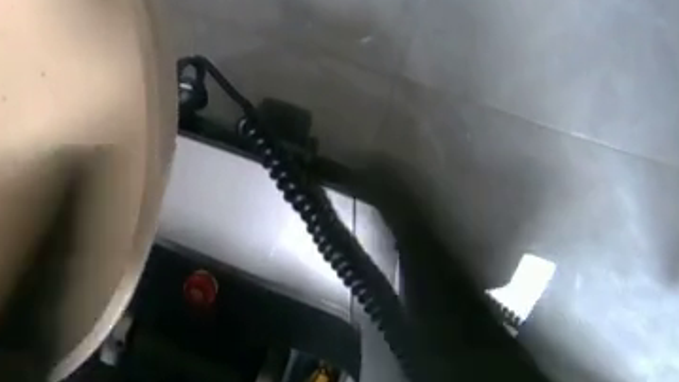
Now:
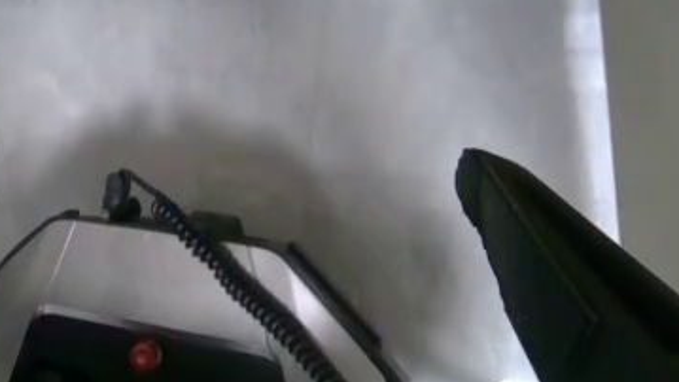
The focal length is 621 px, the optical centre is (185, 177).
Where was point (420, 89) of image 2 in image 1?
[569, 9]
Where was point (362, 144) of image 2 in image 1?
[473, 62]
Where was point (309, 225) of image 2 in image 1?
[382, 142]
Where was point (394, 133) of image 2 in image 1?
[517, 56]
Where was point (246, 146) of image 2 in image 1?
[329, 34]
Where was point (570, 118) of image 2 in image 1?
out of view
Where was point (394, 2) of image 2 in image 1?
out of view
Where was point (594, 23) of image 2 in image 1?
out of view
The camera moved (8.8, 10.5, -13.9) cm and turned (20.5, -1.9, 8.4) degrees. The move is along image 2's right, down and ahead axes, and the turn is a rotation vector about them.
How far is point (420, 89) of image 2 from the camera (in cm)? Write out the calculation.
In image 1: (569, 9)
Lens distortion: small
With the camera's turn undone = (569, 9) rotated by (-20.5, 1.9, -8.4) degrees = (567, 179)
Shift in x = 567 - 420 = 147 px
Pixels from centre = 567 - 185 = 382 px
Depth = (focal length × move right - pixels from centre × move ahead) / shift = (621 × 8.8 - 382 × (-13.9)) / 147 = (5464.8 - (-5309.8)) / 147 = 10774.6 / 147 = 73.3 cm
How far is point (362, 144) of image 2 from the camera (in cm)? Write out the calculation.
In image 1: (473, 62)
Lens distortion: small
With the camera's turn undone = (473, 62) rotated by (-20.5, 1.9, -8.4) degrees = (491, 243)
Shift in x = 491 - 362 = 129 px
Pixels from centre = 491 - 185 = 306 px
Depth = (focal length × move right - pixels from centre × move ahead) / shift = (621 × 8.8 - 306 × (-13.9)) / 129 = (5464.8 - (-4253.4)) / 129 = 9718.2 / 129 = 75.3 cm
